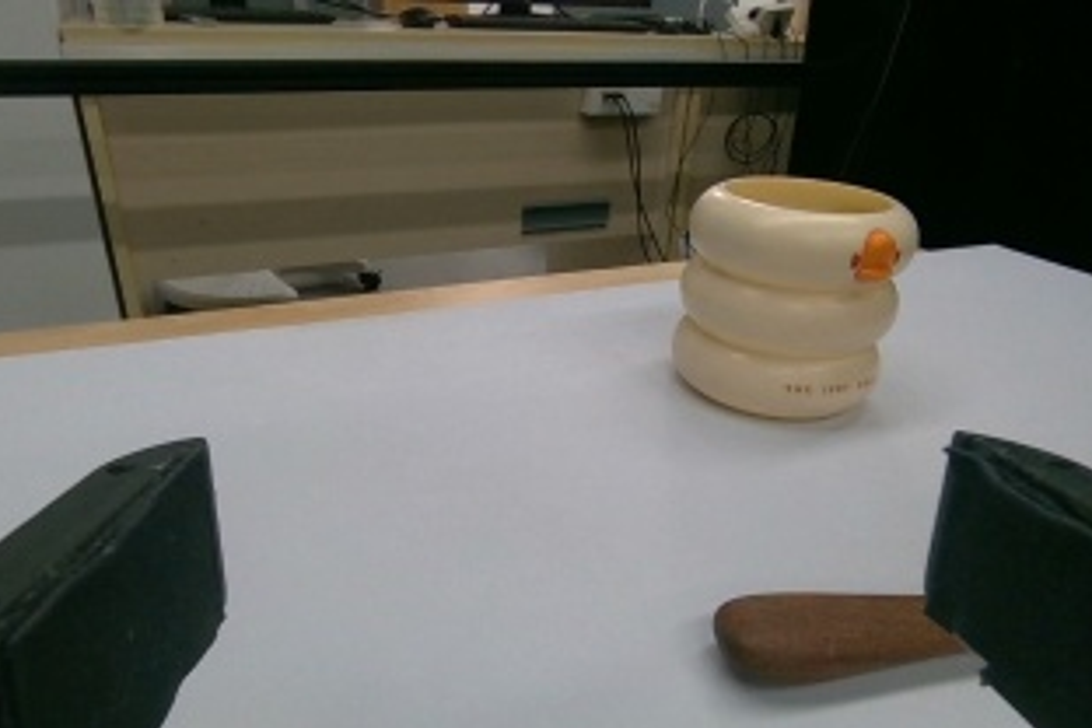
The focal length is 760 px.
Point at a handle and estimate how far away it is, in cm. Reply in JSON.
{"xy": [799, 638], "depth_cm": 21.9}
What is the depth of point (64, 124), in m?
1.20
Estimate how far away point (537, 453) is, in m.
0.34
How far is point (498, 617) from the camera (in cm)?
24.4
